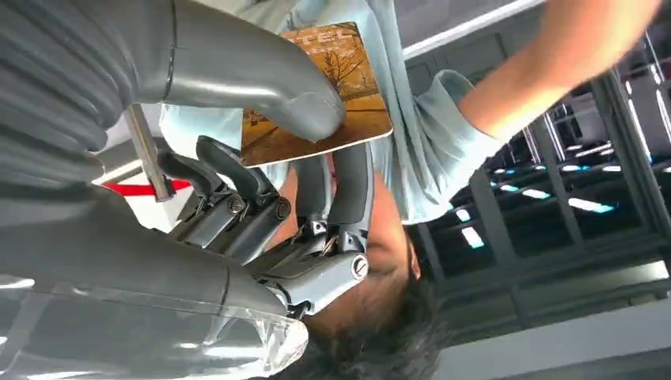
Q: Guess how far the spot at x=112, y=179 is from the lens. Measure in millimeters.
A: 2823
